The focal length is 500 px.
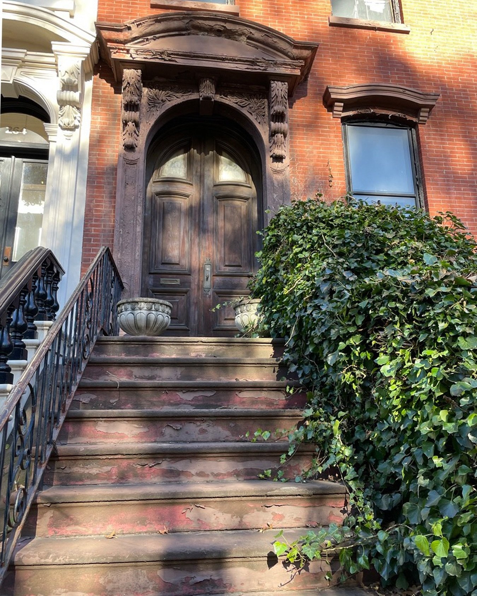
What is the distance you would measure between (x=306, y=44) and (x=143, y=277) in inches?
148

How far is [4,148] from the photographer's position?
665cm

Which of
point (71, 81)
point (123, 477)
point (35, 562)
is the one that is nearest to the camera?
point (35, 562)

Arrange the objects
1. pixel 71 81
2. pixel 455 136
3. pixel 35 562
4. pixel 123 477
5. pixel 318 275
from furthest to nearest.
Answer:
1. pixel 455 136
2. pixel 71 81
3. pixel 318 275
4. pixel 123 477
5. pixel 35 562

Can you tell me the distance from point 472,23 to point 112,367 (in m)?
7.90

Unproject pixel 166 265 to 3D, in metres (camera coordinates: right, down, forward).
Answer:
(-0.96, -0.43, 6.58)

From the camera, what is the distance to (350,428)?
3.08 m

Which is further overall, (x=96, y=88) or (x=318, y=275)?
(x=96, y=88)

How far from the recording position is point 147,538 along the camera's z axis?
256 cm

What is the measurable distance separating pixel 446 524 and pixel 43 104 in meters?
6.48

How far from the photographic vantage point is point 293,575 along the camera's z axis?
2.45 meters

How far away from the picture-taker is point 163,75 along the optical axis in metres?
6.52

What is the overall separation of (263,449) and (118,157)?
4.51 meters

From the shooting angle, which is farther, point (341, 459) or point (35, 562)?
point (341, 459)

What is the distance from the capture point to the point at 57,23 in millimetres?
6117

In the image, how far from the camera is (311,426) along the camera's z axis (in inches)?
128

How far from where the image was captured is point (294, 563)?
2.45 metres

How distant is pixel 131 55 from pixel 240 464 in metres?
5.27

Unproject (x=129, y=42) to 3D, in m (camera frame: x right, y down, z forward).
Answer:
(-1.36, -3.19, 6.20)

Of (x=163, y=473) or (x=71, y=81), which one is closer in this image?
(x=163, y=473)

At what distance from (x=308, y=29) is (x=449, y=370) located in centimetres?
671

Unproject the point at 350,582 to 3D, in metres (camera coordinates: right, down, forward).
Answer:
(0.56, 1.43, 2.50)

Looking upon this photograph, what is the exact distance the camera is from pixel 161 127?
6.79m
